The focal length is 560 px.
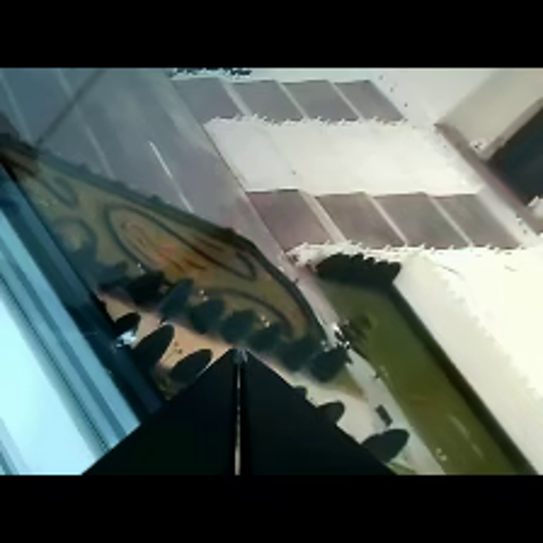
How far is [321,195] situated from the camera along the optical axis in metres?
0.39

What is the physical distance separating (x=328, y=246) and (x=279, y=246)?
3.5 cm

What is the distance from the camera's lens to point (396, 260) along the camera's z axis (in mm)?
360

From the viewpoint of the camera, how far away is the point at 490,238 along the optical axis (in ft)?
1.14

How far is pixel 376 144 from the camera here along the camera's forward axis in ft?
1.25

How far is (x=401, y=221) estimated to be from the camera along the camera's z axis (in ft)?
1.20

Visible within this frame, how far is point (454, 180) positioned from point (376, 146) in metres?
0.06

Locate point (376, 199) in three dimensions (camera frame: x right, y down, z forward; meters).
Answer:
(0.095, -0.068, 0.374)

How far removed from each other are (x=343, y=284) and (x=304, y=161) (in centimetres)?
9.5

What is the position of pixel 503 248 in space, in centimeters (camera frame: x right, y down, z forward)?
(16.6, -3.3, 34.6)

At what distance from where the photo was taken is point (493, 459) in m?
0.31

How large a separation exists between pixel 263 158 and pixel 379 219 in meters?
0.10

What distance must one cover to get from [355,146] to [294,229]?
0.07 meters

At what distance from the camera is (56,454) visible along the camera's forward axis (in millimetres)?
477

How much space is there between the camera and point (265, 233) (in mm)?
395

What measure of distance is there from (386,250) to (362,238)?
1.8cm

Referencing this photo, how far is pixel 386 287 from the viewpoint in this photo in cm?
36.1

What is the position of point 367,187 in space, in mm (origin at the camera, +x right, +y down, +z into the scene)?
(89, -77, 377)
